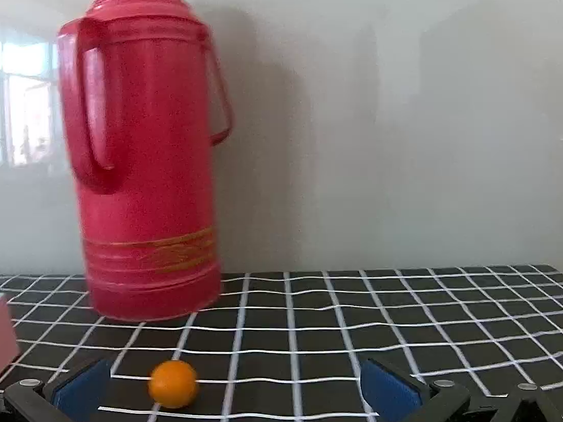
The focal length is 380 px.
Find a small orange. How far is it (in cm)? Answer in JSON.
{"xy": [173, 381], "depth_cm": 23.2}
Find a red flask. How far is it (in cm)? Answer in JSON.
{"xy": [133, 63], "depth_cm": 29.0}
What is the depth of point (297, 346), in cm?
31.2
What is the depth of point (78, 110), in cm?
27.3
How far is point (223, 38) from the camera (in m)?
0.415
